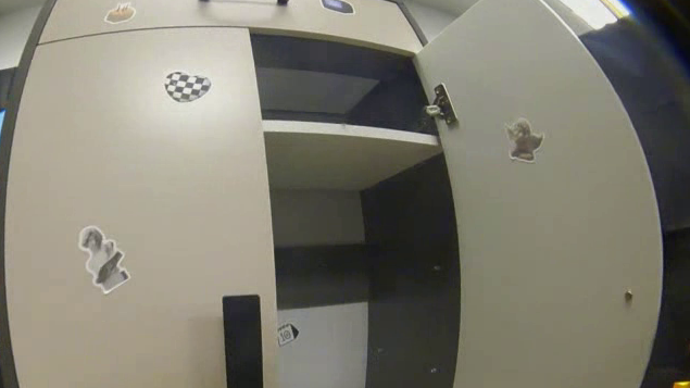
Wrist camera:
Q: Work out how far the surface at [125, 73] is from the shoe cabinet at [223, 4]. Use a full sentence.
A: Measured in 3D, the distance from the surface at [125, 73] to the shoe cabinet at [223, 4] is 0.171 m.
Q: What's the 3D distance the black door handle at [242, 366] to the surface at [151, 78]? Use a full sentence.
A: The estimated distance from the surface at [151, 78] to the black door handle at [242, 366] is 0.325 m.
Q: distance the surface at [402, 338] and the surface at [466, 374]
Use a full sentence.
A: Taking depth into account, the surface at [402, 338] and the surface at [466, 374] are 0.164 m apart.
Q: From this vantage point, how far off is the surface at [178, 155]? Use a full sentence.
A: From the viewpoint of this photo, the surface at [178, 155] is 0.287 m away.
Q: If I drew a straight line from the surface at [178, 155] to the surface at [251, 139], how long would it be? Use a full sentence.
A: The vector from the surface at [178, 155] to the surface at [251, 139] has a length of 0.072 m.
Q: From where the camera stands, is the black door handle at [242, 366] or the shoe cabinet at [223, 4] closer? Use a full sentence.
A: Of the black door handle at [242, 366] and the shoe cabinet at [223, 4], the camera is closer to the black door handle.
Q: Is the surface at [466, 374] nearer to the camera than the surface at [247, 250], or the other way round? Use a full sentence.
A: Looking at the surface at [247, 250] and the surface at [466, 374], the camera sits closer to the surface at [247, 250].
